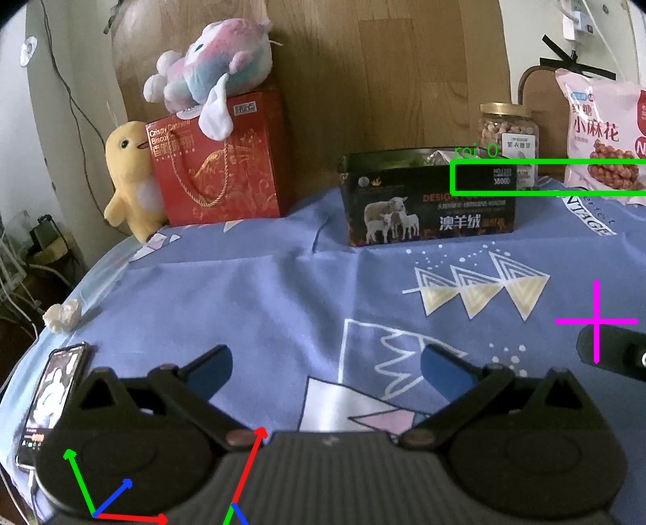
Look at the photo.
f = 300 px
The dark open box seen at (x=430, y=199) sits 29 cm from the camera.
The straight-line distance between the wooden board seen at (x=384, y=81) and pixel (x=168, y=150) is 36 cm.
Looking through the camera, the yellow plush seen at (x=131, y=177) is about 40 cm away.
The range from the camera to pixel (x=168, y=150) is 39 cm.
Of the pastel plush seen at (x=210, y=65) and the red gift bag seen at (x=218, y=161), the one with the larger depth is the red gift bag.
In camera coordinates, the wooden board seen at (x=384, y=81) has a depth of 41 cm.
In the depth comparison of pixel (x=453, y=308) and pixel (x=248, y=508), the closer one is pixel (x=248, y=508).
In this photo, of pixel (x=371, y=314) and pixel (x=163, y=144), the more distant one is pixel (x=163, y=144).
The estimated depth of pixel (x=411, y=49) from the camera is 37 cm.
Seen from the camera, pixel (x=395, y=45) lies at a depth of 37 cm.
